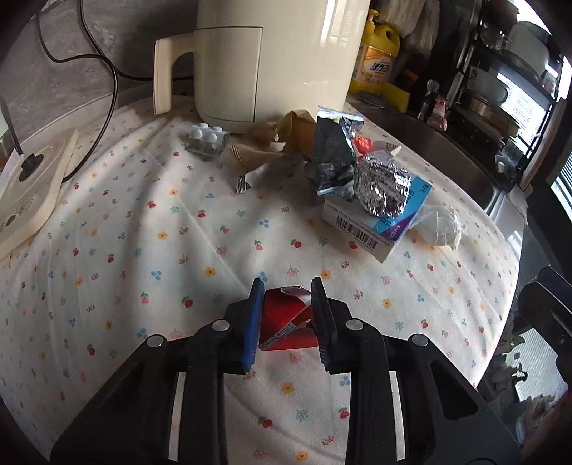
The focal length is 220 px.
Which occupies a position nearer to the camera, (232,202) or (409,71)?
(232,202)

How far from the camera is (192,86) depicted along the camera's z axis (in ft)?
1.01

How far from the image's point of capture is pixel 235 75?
18.0 centimetres

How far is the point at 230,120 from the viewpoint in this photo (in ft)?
0.73

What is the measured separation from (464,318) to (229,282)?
0.664ft

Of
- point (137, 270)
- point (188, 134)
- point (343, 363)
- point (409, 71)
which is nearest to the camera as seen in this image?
point (343, 363)

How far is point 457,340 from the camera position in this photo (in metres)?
0.12

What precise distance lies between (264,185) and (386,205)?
10.6cm

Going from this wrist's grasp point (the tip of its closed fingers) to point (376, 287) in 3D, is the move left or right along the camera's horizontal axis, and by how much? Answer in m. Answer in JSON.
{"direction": "right", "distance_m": 0.067}

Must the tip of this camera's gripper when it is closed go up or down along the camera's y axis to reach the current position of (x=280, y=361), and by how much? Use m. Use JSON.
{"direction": "down", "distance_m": 0.041}

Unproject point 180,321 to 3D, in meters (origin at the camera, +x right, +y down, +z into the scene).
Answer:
(-0.064, 0.056, 0.115)

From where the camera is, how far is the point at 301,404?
0.10 m

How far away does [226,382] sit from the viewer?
9.8 cm

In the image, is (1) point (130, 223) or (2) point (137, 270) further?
(1) point (130, 223)

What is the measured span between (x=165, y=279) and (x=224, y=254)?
0.04 meters

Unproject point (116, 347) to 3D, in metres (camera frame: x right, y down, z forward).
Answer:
(-0.107, 0.075, 0.093)

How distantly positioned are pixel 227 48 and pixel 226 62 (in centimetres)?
1.6

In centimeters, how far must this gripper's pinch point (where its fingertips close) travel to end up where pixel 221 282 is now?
4.2

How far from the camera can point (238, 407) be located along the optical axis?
9.0cm

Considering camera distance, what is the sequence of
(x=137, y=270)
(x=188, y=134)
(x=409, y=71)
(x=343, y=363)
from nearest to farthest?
1. (x=343, y=363)
2. (x=137, y=270)
3. (x=188, y=134)
4. (x=409, y=71)

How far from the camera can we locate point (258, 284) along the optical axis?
115 mm

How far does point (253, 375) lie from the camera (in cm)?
10.3

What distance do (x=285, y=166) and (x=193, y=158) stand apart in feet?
0.32

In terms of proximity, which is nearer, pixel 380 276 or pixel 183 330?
pixel 183 330

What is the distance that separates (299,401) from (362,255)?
0.12 metres

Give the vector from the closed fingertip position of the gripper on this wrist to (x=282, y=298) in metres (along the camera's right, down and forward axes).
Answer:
(-0.001, 0.002, -0.017)

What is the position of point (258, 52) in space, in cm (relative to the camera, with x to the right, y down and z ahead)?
(-2.6, -17.1, 16.1)
